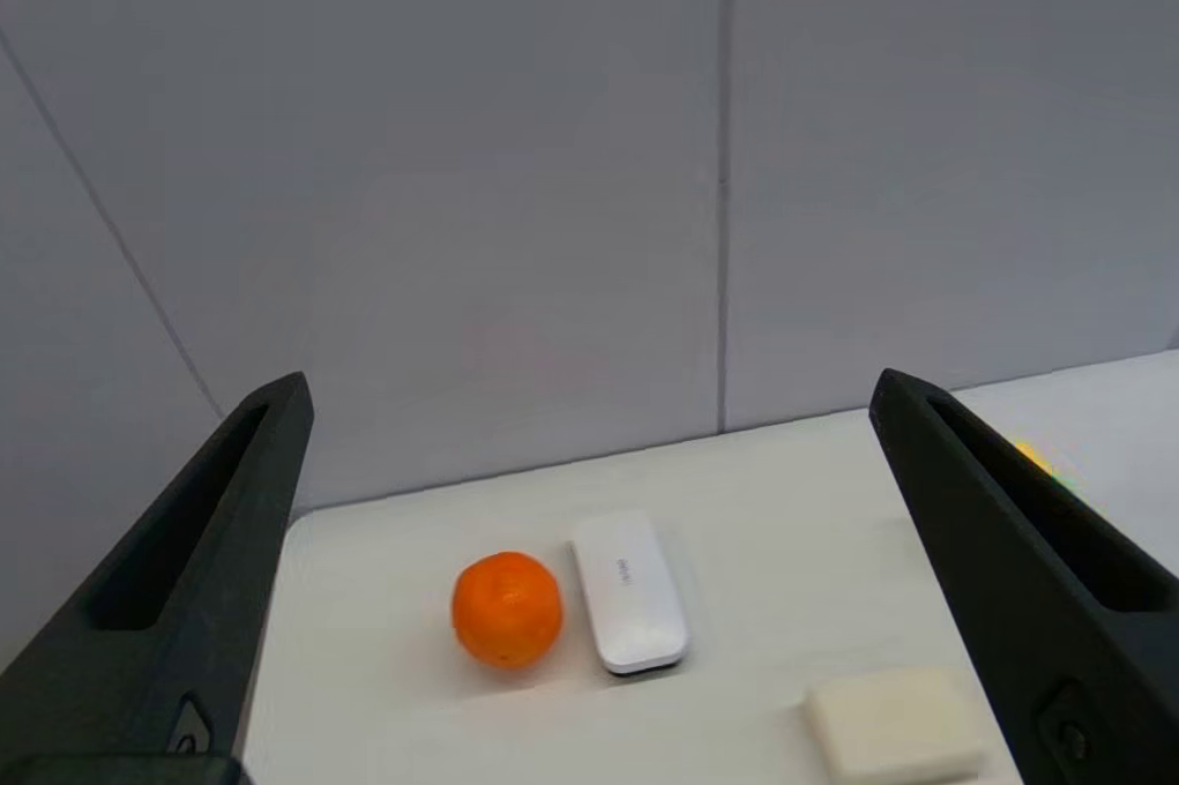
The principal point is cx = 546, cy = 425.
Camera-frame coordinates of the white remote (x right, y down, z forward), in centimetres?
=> 6.1, 12.5, 51.0
